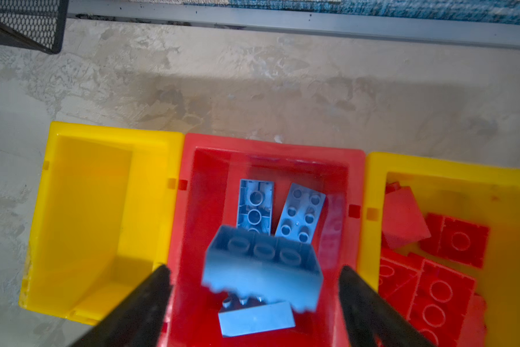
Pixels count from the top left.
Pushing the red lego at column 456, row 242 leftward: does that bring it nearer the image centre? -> yes
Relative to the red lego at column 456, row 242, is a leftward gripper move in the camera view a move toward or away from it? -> away from
